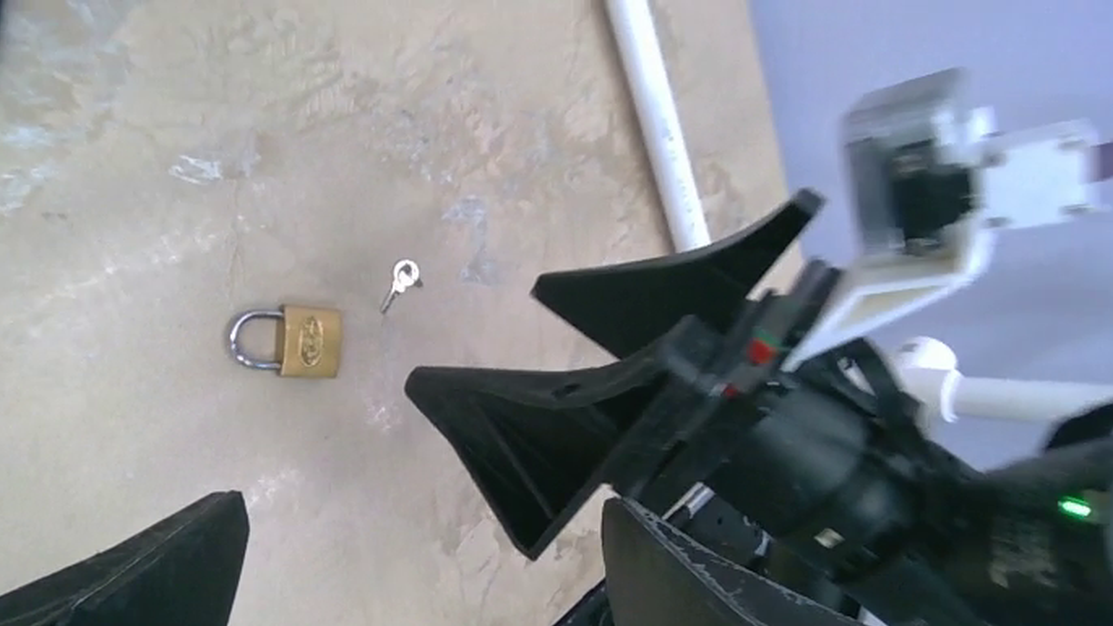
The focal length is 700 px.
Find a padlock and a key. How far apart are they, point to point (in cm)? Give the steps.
Padlock: pixel (312, 325), depth: about 36.1 cm
Key: pixel (406, 271), depth: about 40.5 cm
Gap across the image: about 5.8 cm
Depth gap = 40.5 - 36.1 = 4.4 cm
Total distance = sqrt(gap across the image^2 + depth gap^2) = sqrt(5.8^2 + 4.4^2) = 7.3 cm
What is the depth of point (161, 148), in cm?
32.4
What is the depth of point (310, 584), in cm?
38.2
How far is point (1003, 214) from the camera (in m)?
0.154
